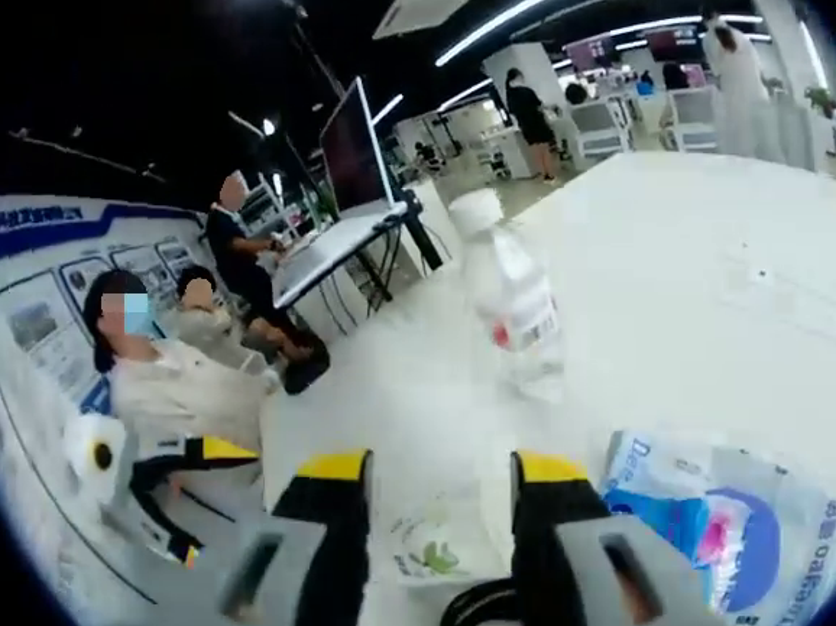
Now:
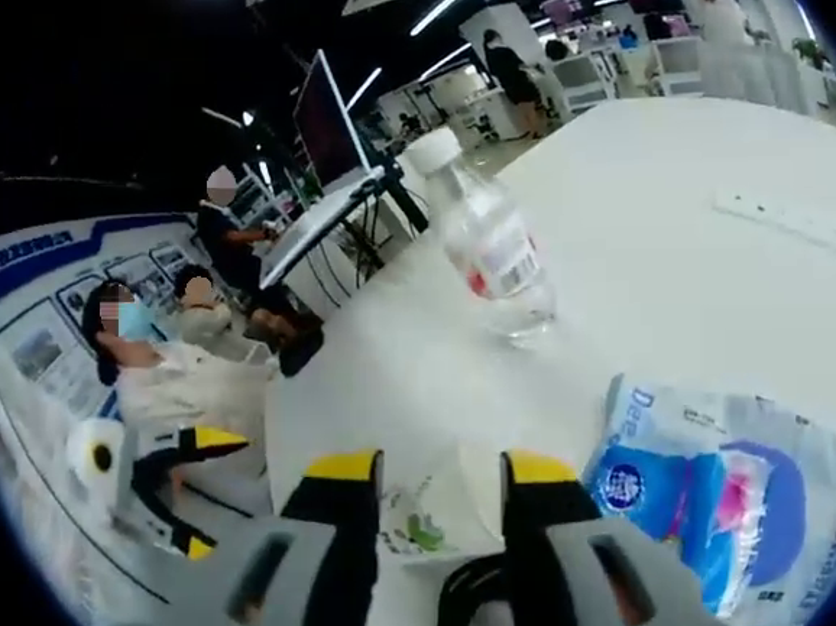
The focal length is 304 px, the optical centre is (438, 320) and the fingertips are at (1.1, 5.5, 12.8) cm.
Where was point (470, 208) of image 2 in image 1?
[505, 271]
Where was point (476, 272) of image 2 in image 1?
[502, 327]
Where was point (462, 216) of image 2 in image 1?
[496, 277]
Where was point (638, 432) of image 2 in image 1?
[634, 478]
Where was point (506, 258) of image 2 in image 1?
[532, 318]
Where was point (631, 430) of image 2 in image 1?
[628, 476]
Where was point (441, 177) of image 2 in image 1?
[481, 238]
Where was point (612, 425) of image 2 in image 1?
[611, 472]
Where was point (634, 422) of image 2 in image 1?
[631, 470]
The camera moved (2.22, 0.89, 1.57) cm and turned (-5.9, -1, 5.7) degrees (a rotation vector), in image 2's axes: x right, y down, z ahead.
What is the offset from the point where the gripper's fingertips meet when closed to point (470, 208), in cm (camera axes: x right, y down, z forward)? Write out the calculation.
Match in image 1: (505, 271)
Lens distortion: small
Corrected for the turn = (505, 271) rotated by (5.9, 1, -5.7) degrees = (505, 231)
Parallax in x = 505 − 470 = 35 px
Pixels from centre = 505 − 438 = 67 px
Depth = (focal length × move right − pixels from centre × move ahead) ÷ parallax = (304 × 2.22 − 67 × 1.57) ÷ 35 = (674.88 − 105.19) ÷ 35 = 569.69 ÷ 35 = 16.3 cm
Right of the camera ≈ 1.8 cm
Down from the camera ≈ -6.3 cm
From the fingertips = (right, down, depth) − fingertips = (1.8, -6.3, 16.3) − (1.1, 5.5, 12.8) = (0.7, -11.8, 3.5) cm
Between the fingers? no
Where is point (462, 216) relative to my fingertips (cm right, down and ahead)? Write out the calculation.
Match in image 1: (496, 277)
Lens distortion: small
Corrected for the turn = (496, 277) rotated by (5.9, 1, -5.7) degrees = (497, 238)
Parallax in x = 497 − 462 = 35 px
Pixels from centre = 497 − 438 = 59 px
Depth = (focal length × move right − pixels from centre × move ahead) ÷ parallax = (304 × 2.22 − 59 × 1.57) ÷ 35 = (674.88 − 92.63) ÷ 35 = 582.25 ÷ 35 = 16.6 cm
Right of the camera ≈ 1.3 cm
Down from the camera ≈ -6.0 cm
From the fingertips = (right, down, depth) − fingertips = (1.3, -6.0, 16.6) − (1.1, 5.5, 12.8) = (0.2, -11.5, 3.8) cm
Between the fingers? no
